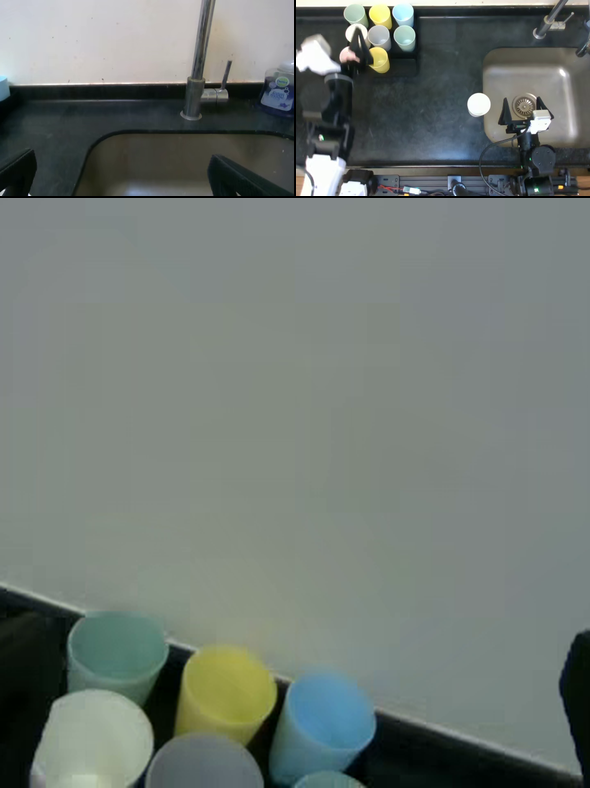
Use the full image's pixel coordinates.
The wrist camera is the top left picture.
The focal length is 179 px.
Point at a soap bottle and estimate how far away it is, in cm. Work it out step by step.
Position in the image: (281, 89)
Edges: (278, 67), (278, 114)
Span in the image = 114 - 67 = 47 px
True span ≈ 10.8 cm
Depth = focal length * true span / span in the image = 179 * 10.8 / 47 = 41.1 cm
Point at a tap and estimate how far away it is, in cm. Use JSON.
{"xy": [198, 65], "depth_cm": 36.3}
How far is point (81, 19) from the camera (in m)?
0.432
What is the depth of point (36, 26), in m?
0.445
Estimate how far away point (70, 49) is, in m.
0.466
